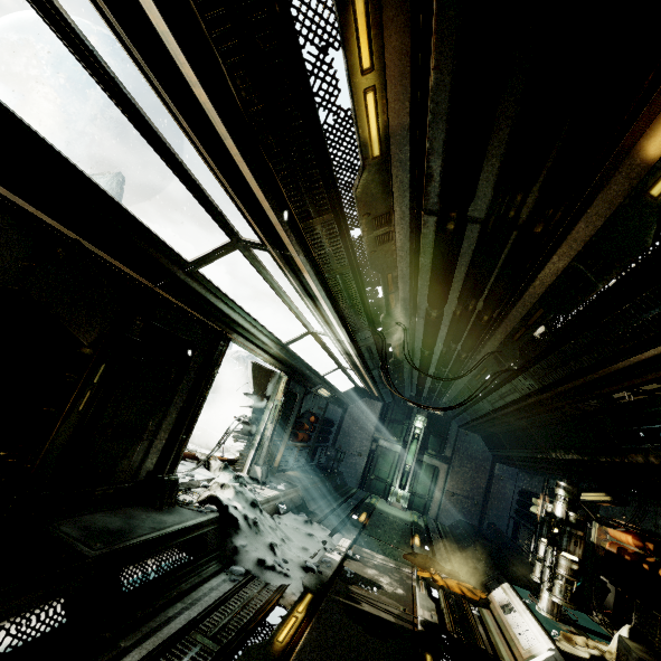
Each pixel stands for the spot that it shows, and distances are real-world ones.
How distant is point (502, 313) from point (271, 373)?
619cm

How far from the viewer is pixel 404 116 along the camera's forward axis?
8.75ft

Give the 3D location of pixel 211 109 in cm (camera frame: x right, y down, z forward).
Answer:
(-79, -149, 238)

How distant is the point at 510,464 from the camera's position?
1344cm

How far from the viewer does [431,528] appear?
13447 mm

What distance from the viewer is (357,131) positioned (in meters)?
2.76

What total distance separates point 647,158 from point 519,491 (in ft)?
51.7

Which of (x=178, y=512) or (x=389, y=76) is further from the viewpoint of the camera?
(x=178, y=512)

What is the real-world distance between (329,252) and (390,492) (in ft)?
46.3

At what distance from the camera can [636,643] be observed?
5223 millimetres

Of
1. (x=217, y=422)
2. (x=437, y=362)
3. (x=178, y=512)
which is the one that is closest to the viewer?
(x=178, y=512)

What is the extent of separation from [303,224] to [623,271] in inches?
119

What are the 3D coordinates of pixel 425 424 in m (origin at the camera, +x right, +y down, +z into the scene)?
(4.36, 4.27, 16.37)

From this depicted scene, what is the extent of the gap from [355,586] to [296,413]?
17.1ft

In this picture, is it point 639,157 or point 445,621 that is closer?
point 639,157

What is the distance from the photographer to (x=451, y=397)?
43.9 feet

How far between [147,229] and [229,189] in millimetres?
1065

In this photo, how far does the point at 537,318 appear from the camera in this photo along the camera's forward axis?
4.77 meters

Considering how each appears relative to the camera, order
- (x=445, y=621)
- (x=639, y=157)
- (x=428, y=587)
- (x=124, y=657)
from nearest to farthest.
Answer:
(x=639, y=157), (x=124, y=657), (x=445, y=621), (x=428, y=587)

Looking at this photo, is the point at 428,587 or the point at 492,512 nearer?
the point at 428,587

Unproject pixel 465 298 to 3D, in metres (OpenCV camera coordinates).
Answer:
(2.00, -0.48, 5.21)

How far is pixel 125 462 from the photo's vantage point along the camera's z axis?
500 centimetres

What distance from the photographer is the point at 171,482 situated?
5496 mm
